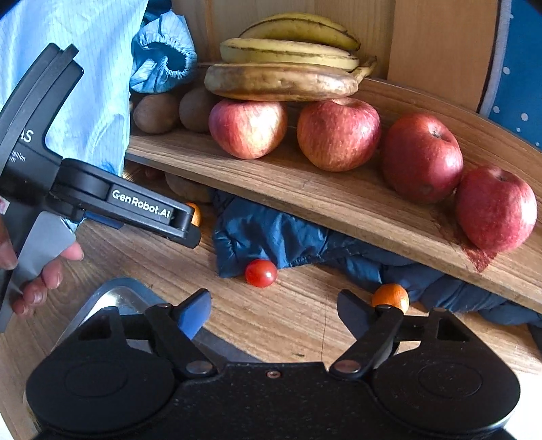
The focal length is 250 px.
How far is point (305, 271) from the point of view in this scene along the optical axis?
22.0cm

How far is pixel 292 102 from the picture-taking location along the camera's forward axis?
186 millimetres

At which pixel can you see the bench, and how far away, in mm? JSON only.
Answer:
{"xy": [291, 325], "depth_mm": 189}

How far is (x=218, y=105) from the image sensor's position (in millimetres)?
187

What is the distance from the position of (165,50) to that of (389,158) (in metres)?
0.25

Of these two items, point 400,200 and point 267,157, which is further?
point 267,157

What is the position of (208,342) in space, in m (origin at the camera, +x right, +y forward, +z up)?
(-0.048, 0.167, -0.078)

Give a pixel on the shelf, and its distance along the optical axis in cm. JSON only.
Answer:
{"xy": [339, 200], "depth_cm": 18.1}

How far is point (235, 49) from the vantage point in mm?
172

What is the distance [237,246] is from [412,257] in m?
0.14

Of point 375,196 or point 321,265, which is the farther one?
point 321,265

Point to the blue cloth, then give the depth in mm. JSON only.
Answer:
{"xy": [271, 234], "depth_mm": 202}

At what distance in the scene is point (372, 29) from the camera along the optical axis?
0.507 feet

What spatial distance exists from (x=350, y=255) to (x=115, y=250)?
0.24 metres

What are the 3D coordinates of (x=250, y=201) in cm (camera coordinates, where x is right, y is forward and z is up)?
(-2.1, 20.4, 2.6)

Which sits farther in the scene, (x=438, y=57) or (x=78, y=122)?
(x=78, y=122)

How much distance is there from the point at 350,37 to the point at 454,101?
10.8cm

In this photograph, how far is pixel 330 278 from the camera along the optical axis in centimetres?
21.4

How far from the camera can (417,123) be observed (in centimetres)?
15.0

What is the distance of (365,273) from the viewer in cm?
19.7
